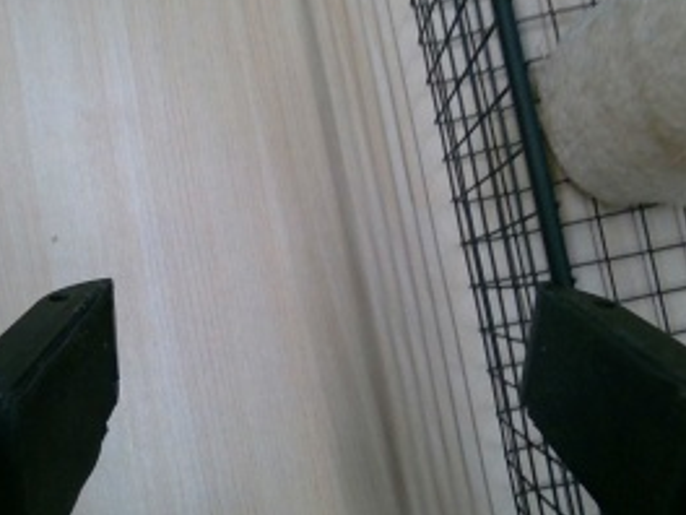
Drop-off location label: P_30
<question>The spot at (637, 102) closer than the spot at (502, 362)? Format: JSON</question>
<answer>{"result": true}</answer>
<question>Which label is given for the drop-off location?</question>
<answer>The drop-off location is labelled P_30.</answer>
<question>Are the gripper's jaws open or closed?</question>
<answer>Open, with nothing between them but the view of the table and basket edge</answer>
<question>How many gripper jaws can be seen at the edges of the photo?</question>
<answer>Two</answer>
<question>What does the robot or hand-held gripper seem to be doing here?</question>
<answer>It seems to be working near a dark wire basket on a table, perhaps to pick up or place something.</answer>
